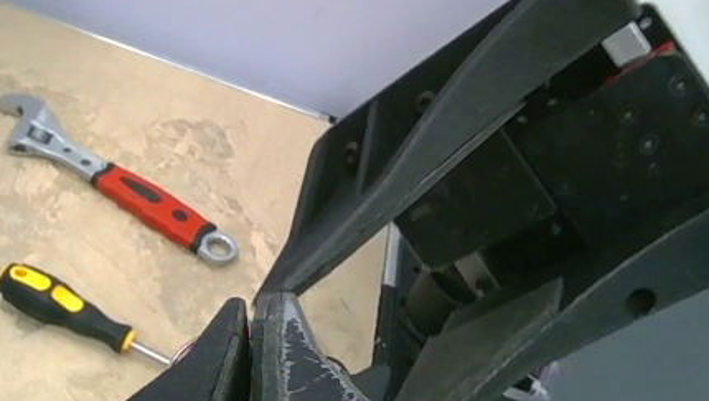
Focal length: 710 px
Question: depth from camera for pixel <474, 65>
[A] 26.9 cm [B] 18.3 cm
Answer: [B] 18.3 cm

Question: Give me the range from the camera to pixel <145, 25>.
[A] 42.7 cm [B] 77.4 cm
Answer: [B] 77.4 cm

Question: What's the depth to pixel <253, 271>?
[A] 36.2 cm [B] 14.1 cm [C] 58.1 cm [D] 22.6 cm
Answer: [C] 58.1 cm

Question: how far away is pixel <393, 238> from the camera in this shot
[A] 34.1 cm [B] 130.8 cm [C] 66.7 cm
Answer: [C] 66.7 cm

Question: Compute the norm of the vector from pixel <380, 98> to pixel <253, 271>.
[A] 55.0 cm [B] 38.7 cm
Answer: [B] 38.7 cm

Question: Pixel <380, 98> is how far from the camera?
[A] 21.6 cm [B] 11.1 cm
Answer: [A] 21.6 cm

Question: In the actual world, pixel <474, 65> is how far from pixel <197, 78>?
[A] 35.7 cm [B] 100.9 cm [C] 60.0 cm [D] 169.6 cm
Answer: [C] 60.0 cm

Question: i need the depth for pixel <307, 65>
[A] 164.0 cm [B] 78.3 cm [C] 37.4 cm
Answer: [B] 78.3 cm

